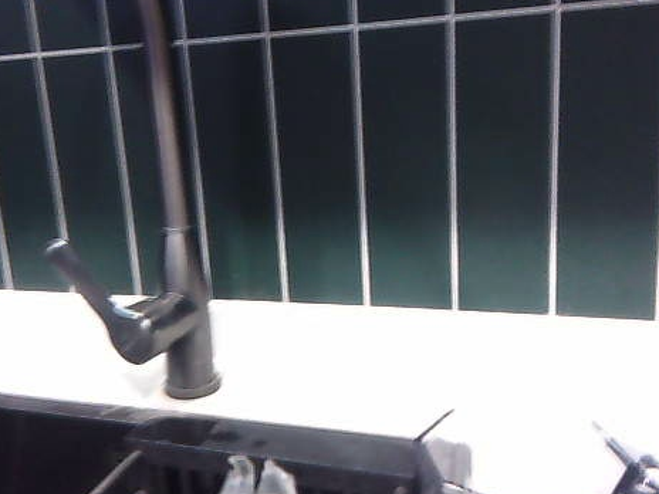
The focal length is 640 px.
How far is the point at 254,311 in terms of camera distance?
0.60 metres

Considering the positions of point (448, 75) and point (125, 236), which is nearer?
point (448, 75)

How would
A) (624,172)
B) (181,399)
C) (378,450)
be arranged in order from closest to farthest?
(378,450), (624,172), (181,399)

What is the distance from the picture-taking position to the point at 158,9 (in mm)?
471

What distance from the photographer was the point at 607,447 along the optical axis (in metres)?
0.45

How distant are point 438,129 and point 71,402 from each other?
38.0 centimetres

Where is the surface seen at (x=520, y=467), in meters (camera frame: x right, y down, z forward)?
(0.125, 0.144, 0.429)

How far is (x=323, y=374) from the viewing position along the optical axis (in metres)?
0.58

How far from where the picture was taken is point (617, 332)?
1.681 feet

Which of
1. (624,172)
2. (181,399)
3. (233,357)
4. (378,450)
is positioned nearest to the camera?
(378,450)

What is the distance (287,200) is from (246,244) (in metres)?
0.06

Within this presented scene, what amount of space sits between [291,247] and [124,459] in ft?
0.73

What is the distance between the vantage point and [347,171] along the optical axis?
55.6cm

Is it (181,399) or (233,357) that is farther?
(233,357)

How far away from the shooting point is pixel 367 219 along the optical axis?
561 millimetres

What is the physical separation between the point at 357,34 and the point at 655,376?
35.8 centimetres

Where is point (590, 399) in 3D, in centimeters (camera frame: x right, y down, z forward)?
(20.4, 12.0, 51.5)

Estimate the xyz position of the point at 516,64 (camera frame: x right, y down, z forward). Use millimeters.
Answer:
(144, -140, 499)

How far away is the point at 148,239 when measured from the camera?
0.63 metres

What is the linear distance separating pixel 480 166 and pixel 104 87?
0.35 meters

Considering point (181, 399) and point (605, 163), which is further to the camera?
point (181, 399)

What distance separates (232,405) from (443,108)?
29.7cm

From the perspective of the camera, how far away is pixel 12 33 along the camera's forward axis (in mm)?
615
